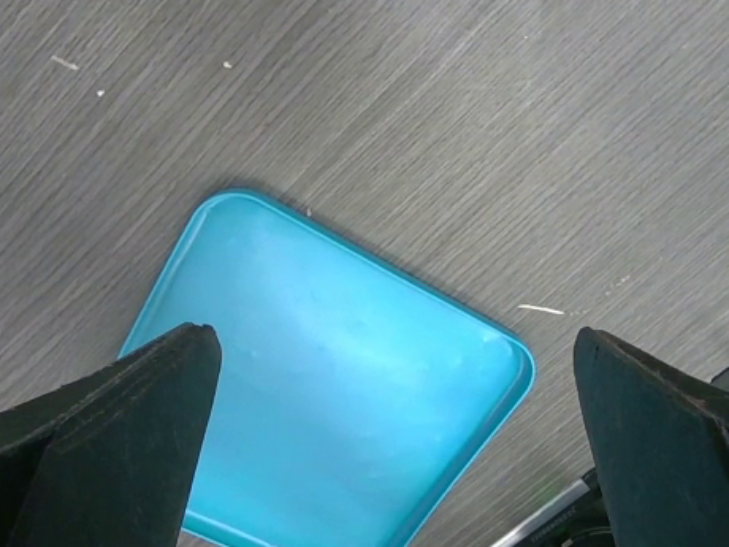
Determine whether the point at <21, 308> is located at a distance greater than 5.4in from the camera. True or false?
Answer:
True.
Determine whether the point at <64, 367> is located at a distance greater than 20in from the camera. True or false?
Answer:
False.
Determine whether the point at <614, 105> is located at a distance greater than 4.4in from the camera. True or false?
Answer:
True.
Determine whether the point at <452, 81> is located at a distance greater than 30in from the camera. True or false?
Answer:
False.
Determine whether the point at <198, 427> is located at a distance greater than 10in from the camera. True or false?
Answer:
False.
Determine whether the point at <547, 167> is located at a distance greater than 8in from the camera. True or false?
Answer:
True.
